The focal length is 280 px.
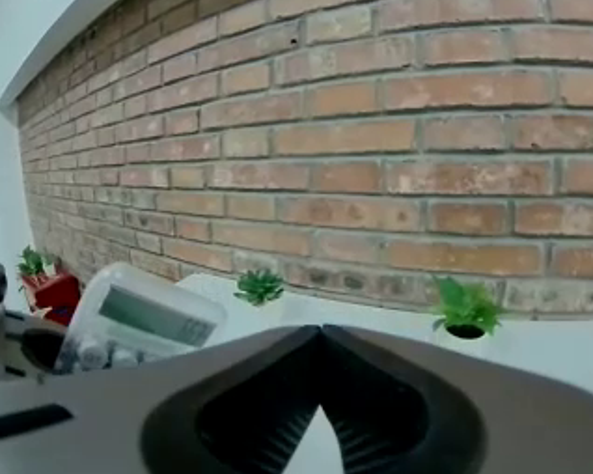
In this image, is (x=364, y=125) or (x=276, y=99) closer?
(x=364, y=125)

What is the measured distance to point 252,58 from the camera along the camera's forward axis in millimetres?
423

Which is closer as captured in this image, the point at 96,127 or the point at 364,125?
the point at 364,125

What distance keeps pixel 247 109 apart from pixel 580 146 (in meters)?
0.513

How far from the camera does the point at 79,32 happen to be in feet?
2.243

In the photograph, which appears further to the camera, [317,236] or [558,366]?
[317,236]

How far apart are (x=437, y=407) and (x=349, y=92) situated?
39.8cm

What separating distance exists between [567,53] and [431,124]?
0.212 meters

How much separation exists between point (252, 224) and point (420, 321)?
1.083 ft

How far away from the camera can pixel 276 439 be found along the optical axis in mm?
91

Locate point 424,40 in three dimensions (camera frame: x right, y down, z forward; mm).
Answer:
(170, -260, 295)

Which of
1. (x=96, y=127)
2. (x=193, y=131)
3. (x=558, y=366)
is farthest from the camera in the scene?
(x=96, y=127)

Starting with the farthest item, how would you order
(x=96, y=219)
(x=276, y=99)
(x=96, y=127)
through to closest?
(x=96, y=219), (x=96, y=127), (x=276, y=99)

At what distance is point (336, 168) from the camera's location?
0.413 meters

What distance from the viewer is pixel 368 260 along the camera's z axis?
17.09 inches

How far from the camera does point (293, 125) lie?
42.3 cm

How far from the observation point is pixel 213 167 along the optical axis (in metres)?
0.529

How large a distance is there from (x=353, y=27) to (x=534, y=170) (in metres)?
0.325

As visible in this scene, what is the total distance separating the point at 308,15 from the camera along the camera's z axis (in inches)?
13.92

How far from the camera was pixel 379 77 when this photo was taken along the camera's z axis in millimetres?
342

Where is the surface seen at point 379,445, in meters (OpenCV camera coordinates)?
(0.025, 0.068, 0.080)

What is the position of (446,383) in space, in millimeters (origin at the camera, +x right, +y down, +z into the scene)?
(39, 41, 67)

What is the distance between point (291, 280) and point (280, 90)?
13.13 inches
